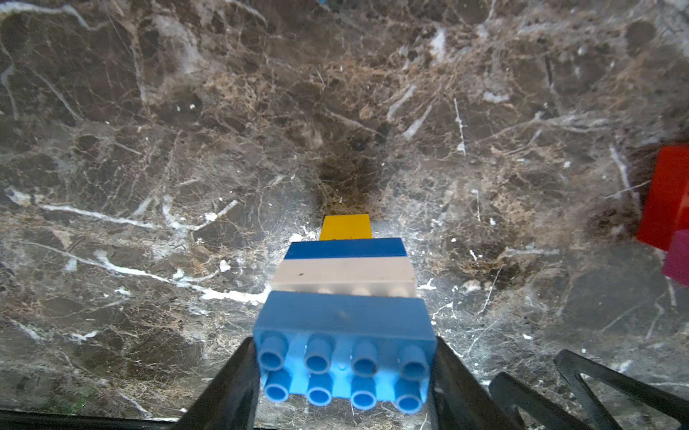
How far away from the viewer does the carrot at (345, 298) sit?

It's about 9.0 cm away.

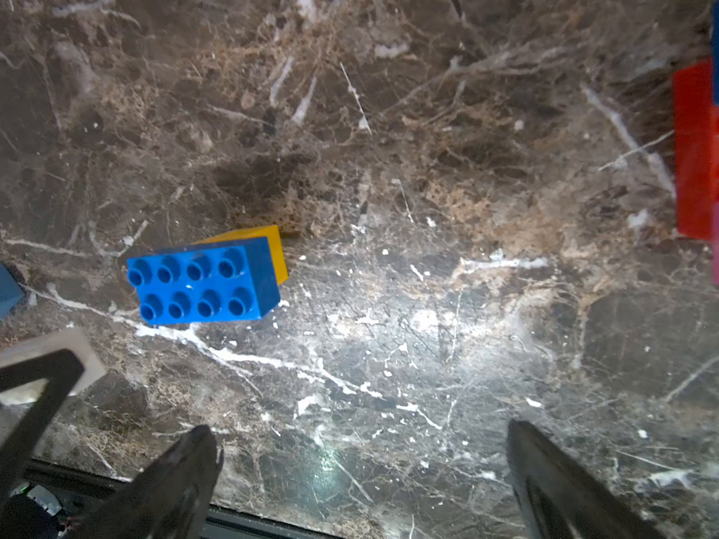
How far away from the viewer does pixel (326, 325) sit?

It's about 19.5 cm away.

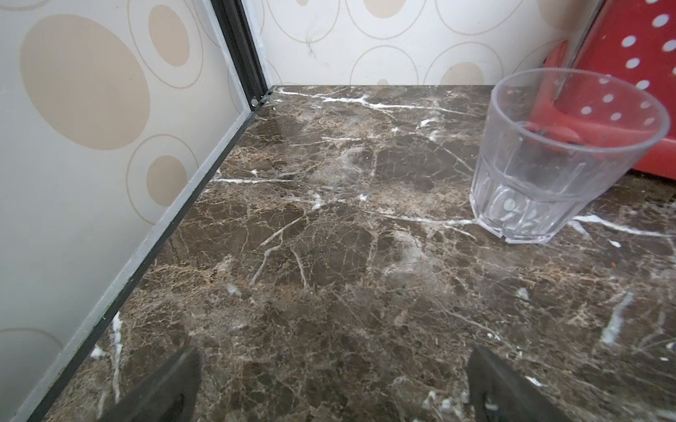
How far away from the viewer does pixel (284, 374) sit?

It's about 16.9 cm away.

